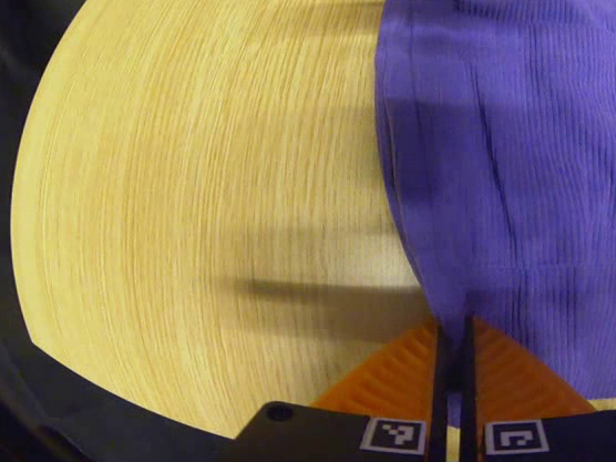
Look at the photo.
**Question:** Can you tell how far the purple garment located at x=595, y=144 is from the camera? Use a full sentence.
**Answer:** The depth of the purple garment located at x=595, y=144 is 4.6 in.

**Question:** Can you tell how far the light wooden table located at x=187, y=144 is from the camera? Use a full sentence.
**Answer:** The depth of the light wooden table located at x=187, y=144 is 8.0 in.

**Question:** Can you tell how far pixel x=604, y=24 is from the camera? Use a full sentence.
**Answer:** The depth of pixel x=604, y=24 is 4.4 in.

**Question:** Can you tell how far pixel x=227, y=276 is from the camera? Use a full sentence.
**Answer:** The depth of pixel x=227, y=276 is 7.5 in.

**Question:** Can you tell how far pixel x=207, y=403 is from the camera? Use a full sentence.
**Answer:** The depth of pixel x=207, y=403 is 7.8 in.

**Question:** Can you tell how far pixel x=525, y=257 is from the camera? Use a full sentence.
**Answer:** The depth of pixel x=525, y=257 is 5.1 in.

